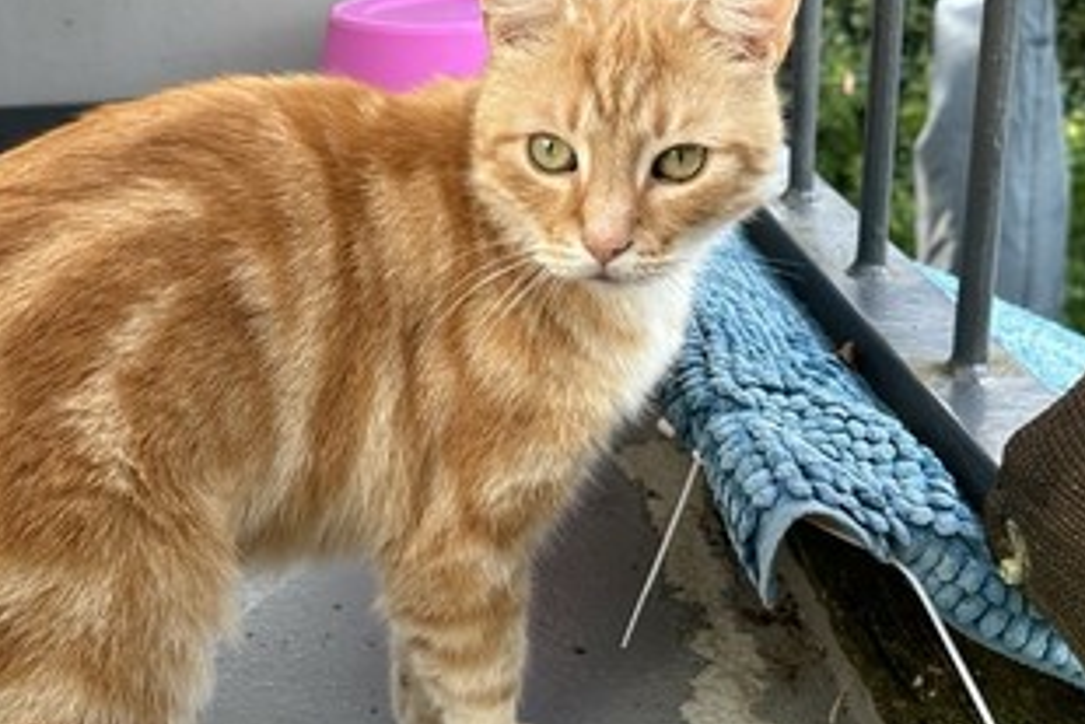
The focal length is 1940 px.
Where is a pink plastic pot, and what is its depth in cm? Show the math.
Position in the image: (407, 36)
Endpoints: (327, 43), (481, 29)
Size in the image = sqrt((481 - 327)^2 + (43 - 29)^2) = 155 px
True size: about 12.0 cm
Depth = focal length * true size / size in the image = 1940 * 12.0 / 155 = 150.2 cm
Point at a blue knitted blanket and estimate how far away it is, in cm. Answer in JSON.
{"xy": [845, 452], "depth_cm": 99.2}
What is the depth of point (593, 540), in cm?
121.4
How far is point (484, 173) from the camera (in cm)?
100.0
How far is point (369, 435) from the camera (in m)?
0.963
